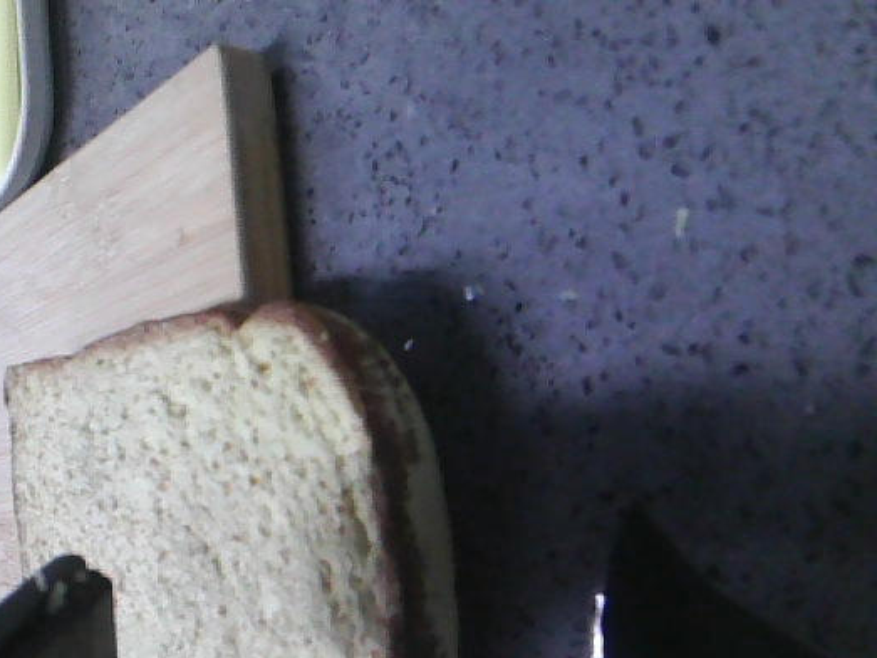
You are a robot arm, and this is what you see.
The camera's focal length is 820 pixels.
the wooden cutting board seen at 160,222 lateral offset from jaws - Left by 51 mm
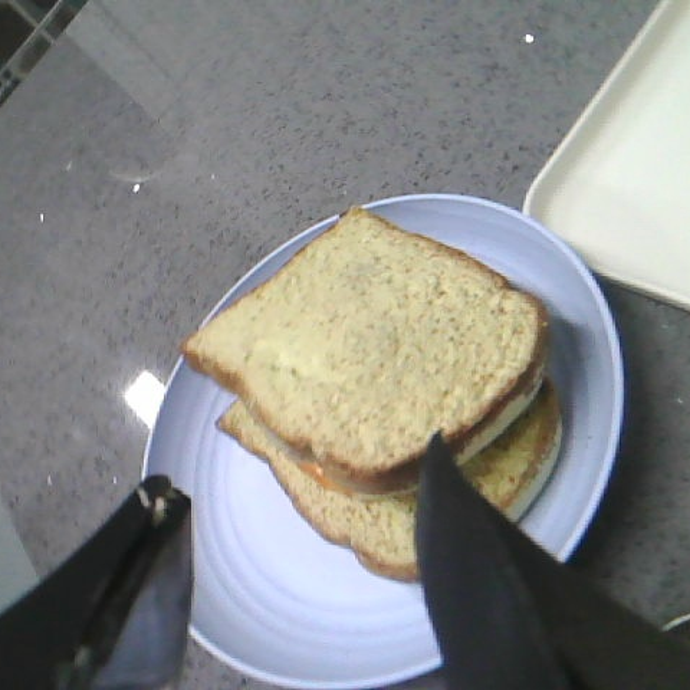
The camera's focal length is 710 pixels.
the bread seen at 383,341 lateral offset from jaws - Right by 34 mm
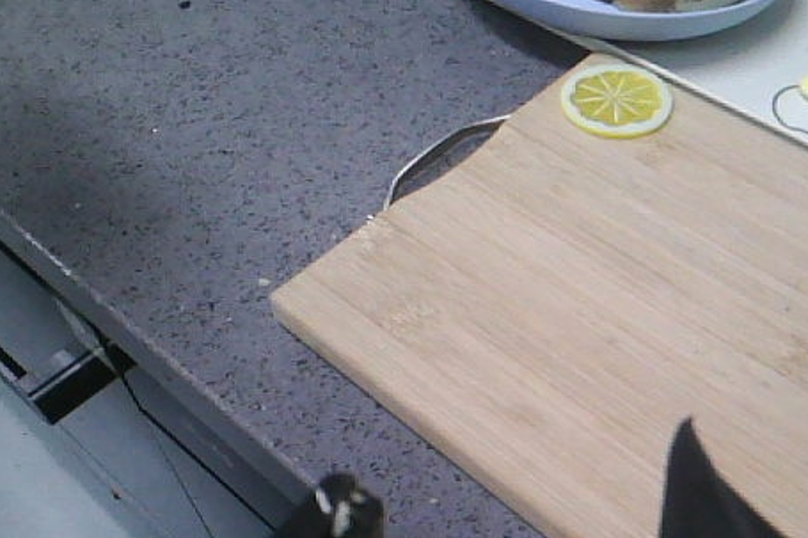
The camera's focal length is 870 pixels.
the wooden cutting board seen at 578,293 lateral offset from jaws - Right by 29 mm
